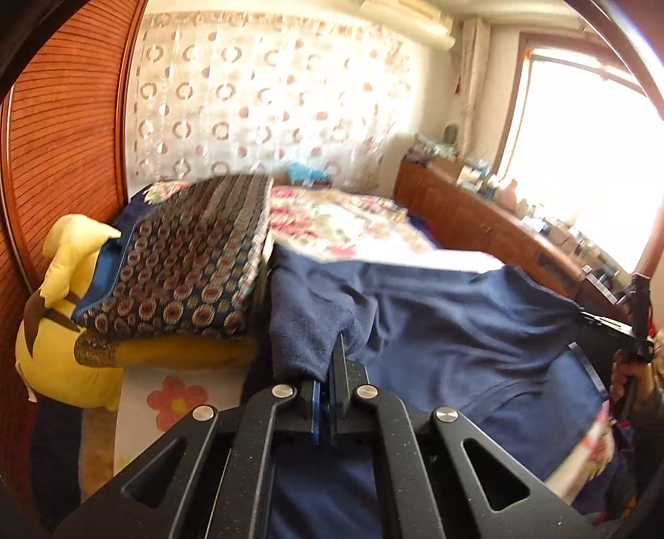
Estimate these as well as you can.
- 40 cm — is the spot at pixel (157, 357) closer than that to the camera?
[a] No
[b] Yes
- b
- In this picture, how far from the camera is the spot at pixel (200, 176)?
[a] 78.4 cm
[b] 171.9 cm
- b
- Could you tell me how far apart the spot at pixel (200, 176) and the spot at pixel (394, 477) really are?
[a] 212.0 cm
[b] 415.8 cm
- a
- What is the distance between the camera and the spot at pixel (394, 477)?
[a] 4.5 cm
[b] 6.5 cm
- a
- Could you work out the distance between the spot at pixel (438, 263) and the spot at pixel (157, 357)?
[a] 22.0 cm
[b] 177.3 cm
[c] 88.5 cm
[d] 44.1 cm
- d
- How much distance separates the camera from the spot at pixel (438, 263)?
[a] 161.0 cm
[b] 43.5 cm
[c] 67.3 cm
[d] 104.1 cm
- b
